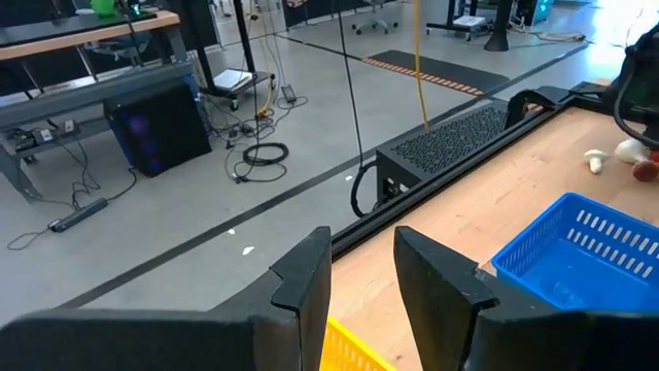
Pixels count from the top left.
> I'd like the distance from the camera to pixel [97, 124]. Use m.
2.321 metres
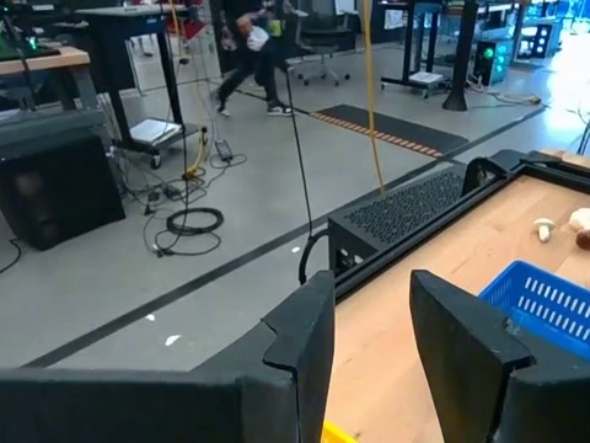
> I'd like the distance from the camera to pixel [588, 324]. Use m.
0.374 metres
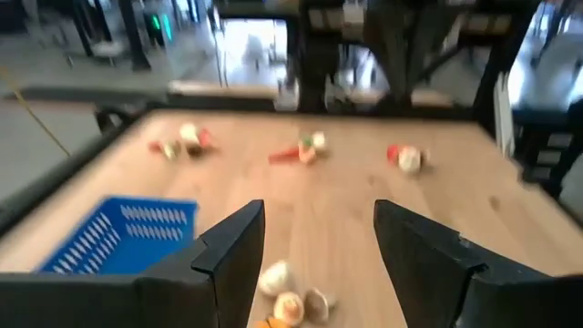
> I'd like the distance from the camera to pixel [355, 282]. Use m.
0.313 metres
